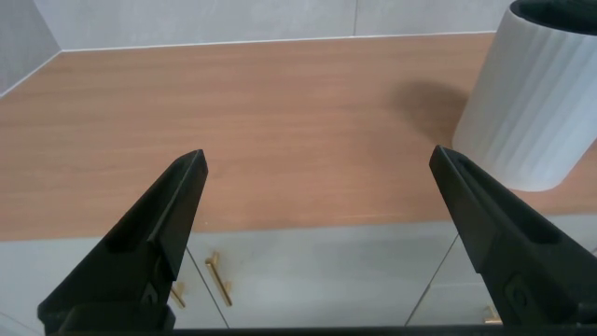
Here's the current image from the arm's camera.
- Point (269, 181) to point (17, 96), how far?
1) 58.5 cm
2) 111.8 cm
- 1
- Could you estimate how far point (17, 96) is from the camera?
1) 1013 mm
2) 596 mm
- 2
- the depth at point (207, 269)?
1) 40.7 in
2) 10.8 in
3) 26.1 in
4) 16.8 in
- 4
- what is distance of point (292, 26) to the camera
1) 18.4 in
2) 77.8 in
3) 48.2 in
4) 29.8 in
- 4
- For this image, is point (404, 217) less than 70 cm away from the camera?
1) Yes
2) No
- 1
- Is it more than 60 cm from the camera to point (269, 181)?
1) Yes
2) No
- 2
